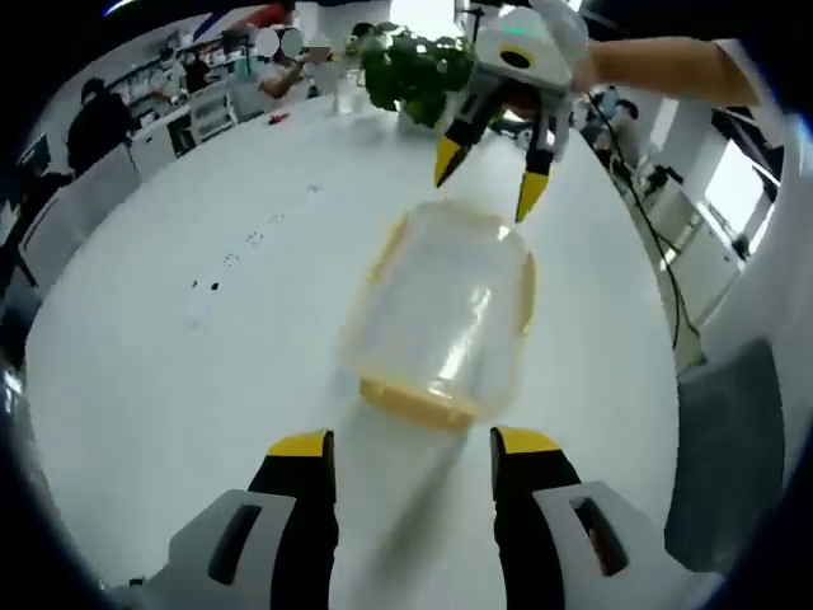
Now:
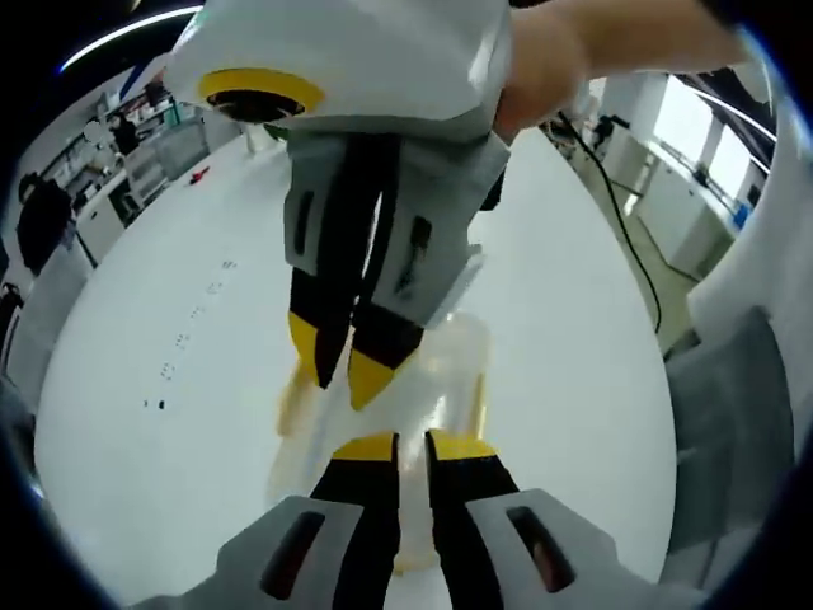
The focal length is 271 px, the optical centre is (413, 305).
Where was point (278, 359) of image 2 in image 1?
[355, 267]
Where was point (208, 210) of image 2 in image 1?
[291, 146]
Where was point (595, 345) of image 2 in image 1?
[622, 333]
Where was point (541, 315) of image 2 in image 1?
[582, 296]
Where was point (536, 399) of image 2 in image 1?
[572, 356]
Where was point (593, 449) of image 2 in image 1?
[613, 416]
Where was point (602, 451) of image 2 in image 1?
[620, 422]
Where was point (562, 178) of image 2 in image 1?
[612, 204]
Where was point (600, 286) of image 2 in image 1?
[631, 293]
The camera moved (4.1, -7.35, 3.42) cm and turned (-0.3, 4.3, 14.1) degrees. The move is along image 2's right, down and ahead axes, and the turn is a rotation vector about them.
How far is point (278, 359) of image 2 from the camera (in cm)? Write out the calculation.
Match in image 1: (355, 267)
Lens distortion: too large to triangulate
Depth by eye ≈ 23.1 cm
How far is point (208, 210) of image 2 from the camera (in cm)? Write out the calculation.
Match in image 1: (291, 146)
Lens distortion: too large to triangulate
Depth by eye ≈ 39.9 cm
